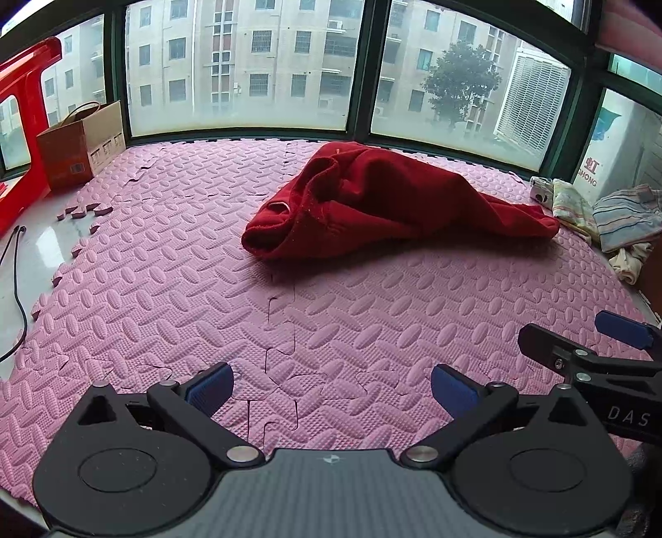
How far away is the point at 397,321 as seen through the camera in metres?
0.272

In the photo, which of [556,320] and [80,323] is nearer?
[80,323]

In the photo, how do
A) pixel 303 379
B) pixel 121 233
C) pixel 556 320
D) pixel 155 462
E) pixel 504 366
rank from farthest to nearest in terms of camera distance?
pixel 121 233 → pixel 556 320 → pixel 504 366 → pixel 303 379 → pixel 155 462

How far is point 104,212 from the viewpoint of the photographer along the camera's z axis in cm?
37.3

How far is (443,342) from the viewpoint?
0.258m

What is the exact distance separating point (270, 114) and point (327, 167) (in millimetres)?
439

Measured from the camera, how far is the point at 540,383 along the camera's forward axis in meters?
0.230

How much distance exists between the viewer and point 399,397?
0.215 m

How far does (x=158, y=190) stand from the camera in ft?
1.356

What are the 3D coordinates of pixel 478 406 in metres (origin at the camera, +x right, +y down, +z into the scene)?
(0.042, 0.033, 0.078)

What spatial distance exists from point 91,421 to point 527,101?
38.58 inches

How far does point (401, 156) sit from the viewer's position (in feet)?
1.094

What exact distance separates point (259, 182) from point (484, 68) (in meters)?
0.630

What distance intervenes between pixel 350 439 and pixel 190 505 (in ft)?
0.535

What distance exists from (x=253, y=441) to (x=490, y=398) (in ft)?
0.507

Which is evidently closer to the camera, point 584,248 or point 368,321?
point 368,321

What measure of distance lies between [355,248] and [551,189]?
0.557 metres

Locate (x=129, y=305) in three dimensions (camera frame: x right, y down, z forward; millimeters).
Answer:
(-193, 13, 247)

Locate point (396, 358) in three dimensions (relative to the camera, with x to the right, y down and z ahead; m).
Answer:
(0.052, 0.054, 0.243)

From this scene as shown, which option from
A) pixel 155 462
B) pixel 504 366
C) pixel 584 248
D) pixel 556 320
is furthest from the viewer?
pixel 584 248

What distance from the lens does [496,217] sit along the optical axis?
363 millimetres

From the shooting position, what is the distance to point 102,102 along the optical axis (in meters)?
0.477

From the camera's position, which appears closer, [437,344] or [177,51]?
[437,344]
